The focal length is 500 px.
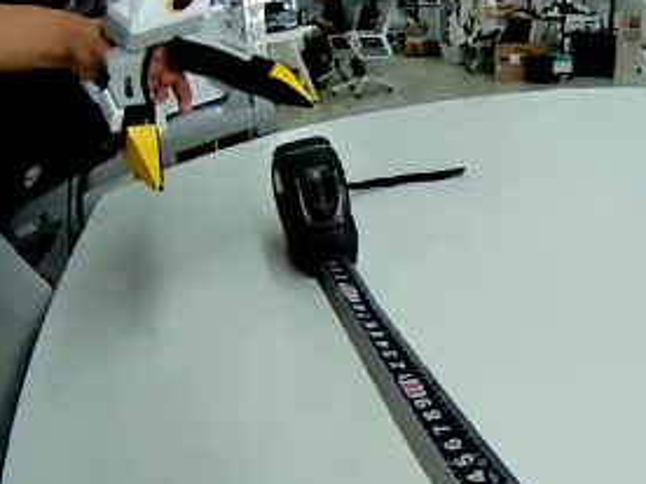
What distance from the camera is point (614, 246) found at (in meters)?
0.32

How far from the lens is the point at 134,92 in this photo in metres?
0.34

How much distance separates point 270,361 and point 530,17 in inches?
212.36

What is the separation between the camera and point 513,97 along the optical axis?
0.77 metres

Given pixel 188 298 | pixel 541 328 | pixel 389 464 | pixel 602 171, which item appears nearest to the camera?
pixel 389 464

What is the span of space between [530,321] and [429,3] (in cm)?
636.3

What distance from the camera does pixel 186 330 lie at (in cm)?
33.3

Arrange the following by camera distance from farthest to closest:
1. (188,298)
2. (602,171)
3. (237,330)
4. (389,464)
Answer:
(602,171) → (188,298) → (237,330) → (389,464)

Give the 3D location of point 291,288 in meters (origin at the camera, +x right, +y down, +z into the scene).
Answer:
(-0.022, 0.032, 0.350)

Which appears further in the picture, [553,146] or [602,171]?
[553,146]

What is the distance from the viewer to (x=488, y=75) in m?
4.79

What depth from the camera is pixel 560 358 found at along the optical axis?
9.30 inches

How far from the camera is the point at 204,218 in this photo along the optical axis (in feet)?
1.64

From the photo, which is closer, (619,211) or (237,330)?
(237,330)

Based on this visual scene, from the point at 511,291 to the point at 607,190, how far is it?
202mm

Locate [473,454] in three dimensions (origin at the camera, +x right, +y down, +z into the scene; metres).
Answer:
(0.058, 0.086, 0.179)

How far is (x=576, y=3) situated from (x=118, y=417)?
20.814 feet

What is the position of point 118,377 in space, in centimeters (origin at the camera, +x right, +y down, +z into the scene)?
(-14.2, 8.0, 30.5)

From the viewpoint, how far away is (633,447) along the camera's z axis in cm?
17.5

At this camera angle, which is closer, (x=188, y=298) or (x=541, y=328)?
(x=541, y=328)

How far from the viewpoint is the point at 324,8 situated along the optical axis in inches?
201.18

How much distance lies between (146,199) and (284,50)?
4.19 m

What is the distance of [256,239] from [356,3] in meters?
6.09
